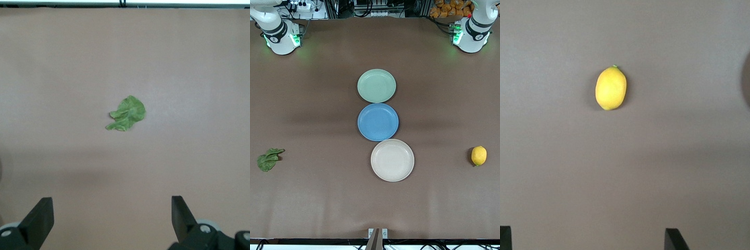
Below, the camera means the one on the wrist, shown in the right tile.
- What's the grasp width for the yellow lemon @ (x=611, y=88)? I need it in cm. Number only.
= 6.4
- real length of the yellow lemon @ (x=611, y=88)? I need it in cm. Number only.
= 9.3
